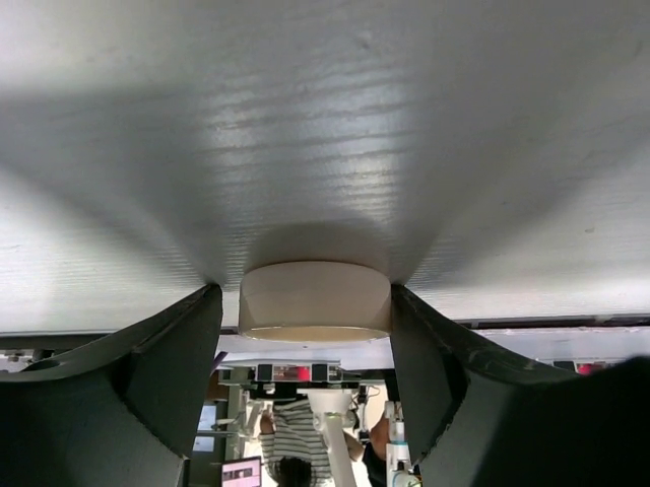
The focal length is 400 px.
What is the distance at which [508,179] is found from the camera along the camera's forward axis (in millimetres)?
68

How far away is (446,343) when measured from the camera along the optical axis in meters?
0.088

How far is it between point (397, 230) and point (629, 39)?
0.184 feet

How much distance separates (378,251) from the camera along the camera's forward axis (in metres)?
0.106

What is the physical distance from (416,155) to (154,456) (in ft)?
0.284

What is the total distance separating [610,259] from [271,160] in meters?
0.104

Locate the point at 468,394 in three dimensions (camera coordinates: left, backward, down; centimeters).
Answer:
(-2.6, -6.7, 2.5)

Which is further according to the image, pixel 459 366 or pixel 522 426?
pixel 459 366

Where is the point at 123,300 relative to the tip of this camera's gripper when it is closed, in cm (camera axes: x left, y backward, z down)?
(8.0, -2.5, 0.7)

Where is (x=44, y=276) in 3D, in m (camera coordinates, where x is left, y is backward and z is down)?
(0.093, -0.135, 0.010)

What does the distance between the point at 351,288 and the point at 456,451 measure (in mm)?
52

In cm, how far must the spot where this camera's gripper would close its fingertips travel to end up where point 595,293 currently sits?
11.4

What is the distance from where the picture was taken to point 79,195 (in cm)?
7.5

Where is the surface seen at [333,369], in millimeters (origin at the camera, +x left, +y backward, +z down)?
(-33, -812, 249)

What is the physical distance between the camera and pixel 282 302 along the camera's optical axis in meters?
0.114

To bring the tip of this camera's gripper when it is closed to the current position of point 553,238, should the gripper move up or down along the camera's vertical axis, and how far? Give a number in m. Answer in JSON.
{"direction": "up", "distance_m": 0.019}

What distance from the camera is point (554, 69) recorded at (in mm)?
44

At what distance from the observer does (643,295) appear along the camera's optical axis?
158 millimetres

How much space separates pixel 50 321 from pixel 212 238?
208 millimetres

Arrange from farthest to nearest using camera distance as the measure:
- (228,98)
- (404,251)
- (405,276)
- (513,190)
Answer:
(405,276), (404,251), (513,190), (228,98)

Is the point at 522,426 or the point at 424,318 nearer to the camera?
the point at 522,426

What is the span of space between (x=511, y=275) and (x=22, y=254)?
14.7cm

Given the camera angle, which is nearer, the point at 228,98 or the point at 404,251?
the point at 228,98

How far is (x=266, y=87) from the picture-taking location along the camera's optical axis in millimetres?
47

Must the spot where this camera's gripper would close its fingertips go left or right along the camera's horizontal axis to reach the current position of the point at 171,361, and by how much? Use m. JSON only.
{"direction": "left", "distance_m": 0.031}

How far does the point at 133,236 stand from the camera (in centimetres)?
9.7

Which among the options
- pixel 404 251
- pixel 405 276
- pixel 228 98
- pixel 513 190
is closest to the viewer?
pixel 228 98
